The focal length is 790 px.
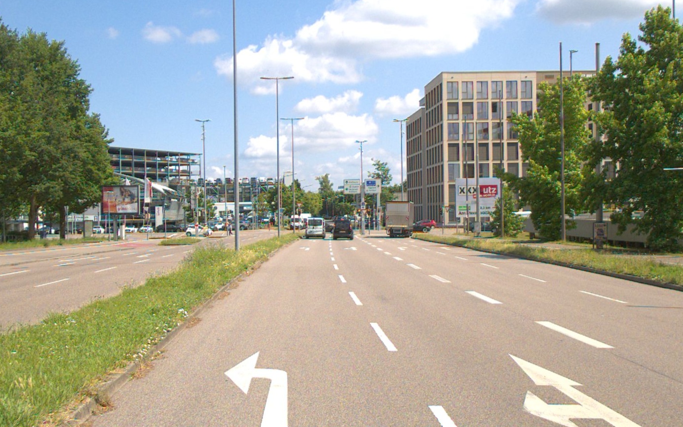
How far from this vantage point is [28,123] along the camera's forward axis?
2093 inches

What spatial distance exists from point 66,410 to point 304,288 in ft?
45.7

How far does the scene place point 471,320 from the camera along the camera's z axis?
13.6m

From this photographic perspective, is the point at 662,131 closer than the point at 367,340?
No

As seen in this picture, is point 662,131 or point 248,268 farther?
point 662,131

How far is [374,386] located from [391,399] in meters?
0.64

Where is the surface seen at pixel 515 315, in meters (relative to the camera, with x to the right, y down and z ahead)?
(3.14, 1.76, 14.41)

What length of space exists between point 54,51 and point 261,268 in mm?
54754

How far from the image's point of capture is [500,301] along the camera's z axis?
56.5 ft

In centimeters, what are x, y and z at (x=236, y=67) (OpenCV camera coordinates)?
(-424, -564, 3211)

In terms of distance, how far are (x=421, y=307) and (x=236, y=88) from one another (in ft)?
61.7

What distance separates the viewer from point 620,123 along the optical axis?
35.0 m

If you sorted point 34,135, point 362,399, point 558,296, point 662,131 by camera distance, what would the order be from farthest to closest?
point 34,135 → point 662,131 → point 558,296 → point 362,399

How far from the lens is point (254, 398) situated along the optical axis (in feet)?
23.7

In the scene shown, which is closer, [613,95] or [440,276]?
[440,276]

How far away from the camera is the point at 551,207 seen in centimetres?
5168

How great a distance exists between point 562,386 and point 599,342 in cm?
353

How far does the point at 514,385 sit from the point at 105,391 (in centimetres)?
394

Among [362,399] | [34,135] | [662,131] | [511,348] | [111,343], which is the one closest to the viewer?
[362,399]

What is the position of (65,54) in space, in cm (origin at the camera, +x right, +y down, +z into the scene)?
(-2645, -1452, 7571)

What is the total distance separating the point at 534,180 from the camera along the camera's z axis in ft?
164

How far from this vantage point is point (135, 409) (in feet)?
21.9

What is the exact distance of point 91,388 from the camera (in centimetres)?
659
